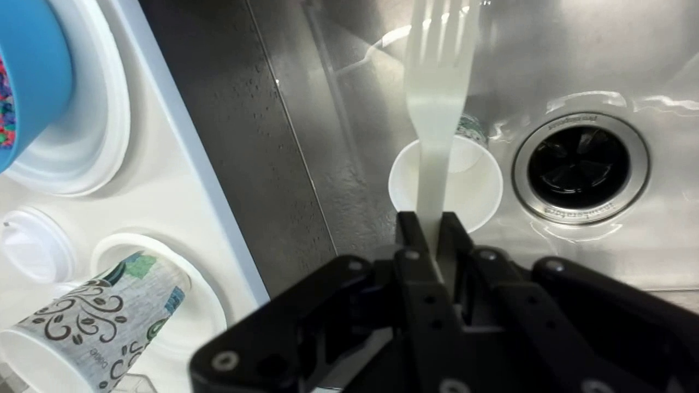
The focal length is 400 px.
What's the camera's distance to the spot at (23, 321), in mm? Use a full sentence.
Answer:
The spot at (23, 321) appears at a camera distance of 277 mm.
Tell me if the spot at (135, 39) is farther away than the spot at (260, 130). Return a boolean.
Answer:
false
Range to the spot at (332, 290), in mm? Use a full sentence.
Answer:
The estimated depth of the spot at (332, 290) from the camera is 107 mm.
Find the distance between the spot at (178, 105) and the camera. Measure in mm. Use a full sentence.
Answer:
From the lens, the spot at (178, 105) is about 305 mm away.
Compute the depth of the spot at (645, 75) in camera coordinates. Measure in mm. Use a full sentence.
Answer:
The spot at (645, 75) is at a depth of 339 mm.
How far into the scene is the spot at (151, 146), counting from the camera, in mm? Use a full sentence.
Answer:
The z-distance from the camera to the spot at (151, 146) is 313 mm.
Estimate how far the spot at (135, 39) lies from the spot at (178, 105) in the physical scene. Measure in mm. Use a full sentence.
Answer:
As the crow flies, the spot at (178, 105) to the spot at (135, 39) is 51 mm.
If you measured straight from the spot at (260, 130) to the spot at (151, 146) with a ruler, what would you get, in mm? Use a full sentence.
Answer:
Taking depth into account, the spot at (260, 130) and the spot at (151, 146) are 116 mm apart.
